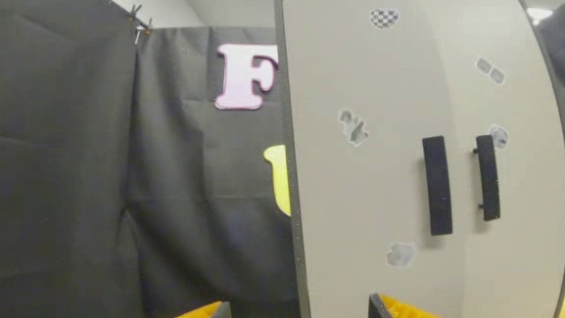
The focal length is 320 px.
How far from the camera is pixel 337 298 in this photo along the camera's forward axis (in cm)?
48.2

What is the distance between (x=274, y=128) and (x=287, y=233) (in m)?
0.44

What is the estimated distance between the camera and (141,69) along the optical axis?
114.5cm

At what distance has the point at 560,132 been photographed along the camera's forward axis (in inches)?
16.43

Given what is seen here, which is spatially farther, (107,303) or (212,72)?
(212,72)

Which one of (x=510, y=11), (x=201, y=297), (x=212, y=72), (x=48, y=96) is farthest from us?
(x=212, y=72)

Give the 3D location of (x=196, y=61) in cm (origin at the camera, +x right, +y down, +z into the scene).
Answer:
(-36.1, -45.7, 120.5)

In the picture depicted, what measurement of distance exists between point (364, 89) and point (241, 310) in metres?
0.90

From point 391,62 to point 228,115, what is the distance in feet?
2.56

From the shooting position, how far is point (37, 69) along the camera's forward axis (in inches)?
26.77

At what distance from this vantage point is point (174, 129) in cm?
109.9

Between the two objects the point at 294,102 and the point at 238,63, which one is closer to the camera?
the point at 294,102

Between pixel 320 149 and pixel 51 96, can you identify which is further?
pixel 51 96

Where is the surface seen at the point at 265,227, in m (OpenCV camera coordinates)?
(-0.057, 0.263, 1.031)

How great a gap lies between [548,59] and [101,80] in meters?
1.31

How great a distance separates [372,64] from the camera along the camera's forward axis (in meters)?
0.49

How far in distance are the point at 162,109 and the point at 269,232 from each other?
65.1 centimetres

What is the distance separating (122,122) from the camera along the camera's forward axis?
1.05 meters

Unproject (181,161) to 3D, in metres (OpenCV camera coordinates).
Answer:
(-0.357, 0.014, 1.067)

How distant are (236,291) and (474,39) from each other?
105.1 cm

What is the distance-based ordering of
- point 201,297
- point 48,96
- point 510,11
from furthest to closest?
point 201,297, point 48,96, point 510,11

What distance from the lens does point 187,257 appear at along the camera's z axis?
983mm

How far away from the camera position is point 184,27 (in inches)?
48.99
